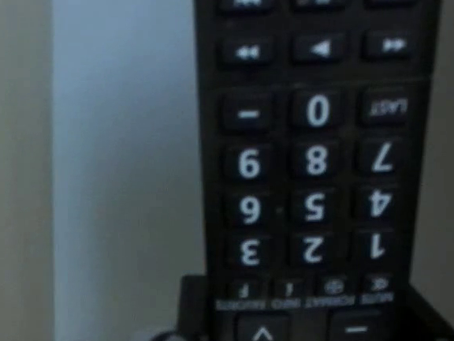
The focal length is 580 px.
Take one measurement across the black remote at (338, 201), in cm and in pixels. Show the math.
Physical span ≈ 4.5 cm
Edges: (204, 201), (417, 201)
Apparent span = 417 − 204 = 213 px
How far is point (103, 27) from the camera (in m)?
0.210
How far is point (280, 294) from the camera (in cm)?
13.0
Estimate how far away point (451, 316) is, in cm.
23.0
